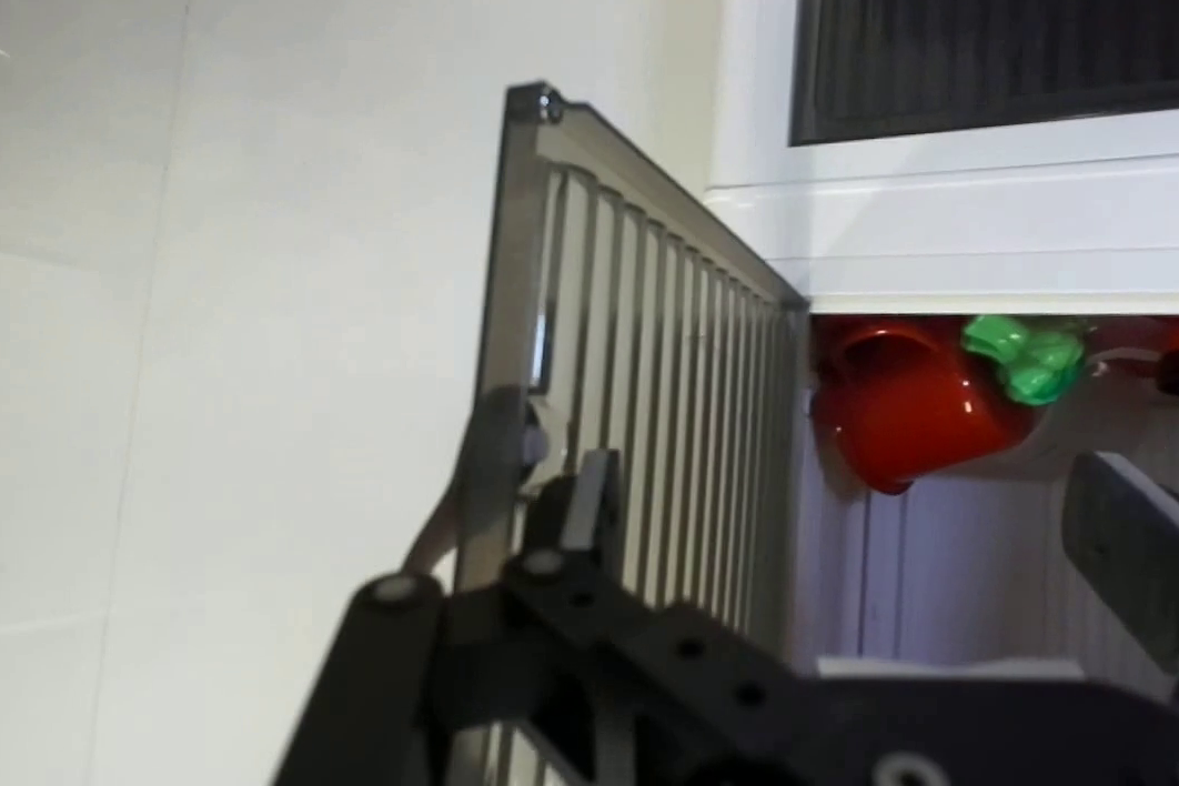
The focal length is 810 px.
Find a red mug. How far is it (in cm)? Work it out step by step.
Position in the image: (918, 413)
Edges: (846, 465), (966, 352)
Apparent size = √((966 - 846)² + (465 - 352)²) = 165 px
Physical size ≈ 9.4 cm
Distance from the camera = focal length · physical size / apparent size = 810 · 9.4 / 165 = 46.1 cm
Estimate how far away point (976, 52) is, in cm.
30.8
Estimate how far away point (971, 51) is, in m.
0.309
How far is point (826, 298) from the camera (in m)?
0.324
